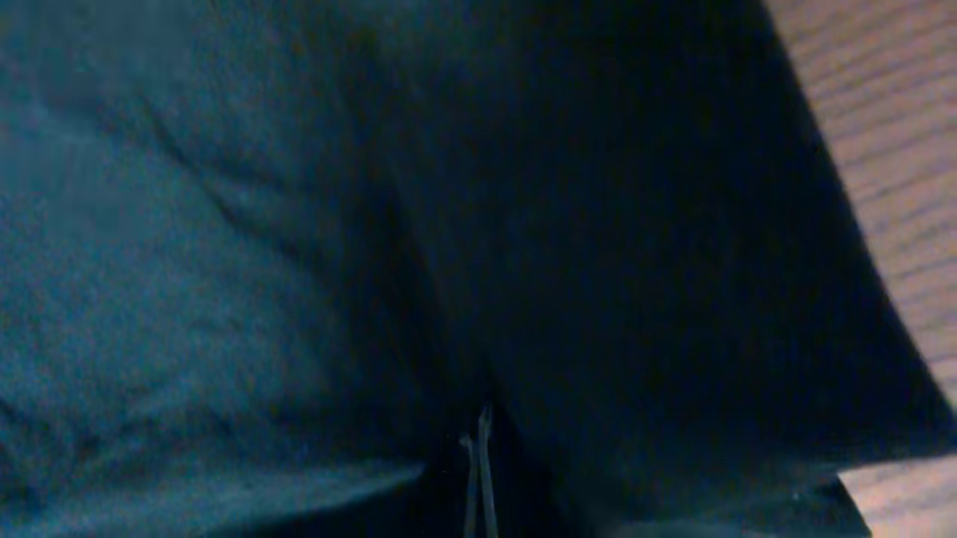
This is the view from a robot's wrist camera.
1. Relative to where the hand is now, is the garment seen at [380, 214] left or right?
left
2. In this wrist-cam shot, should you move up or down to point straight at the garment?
up
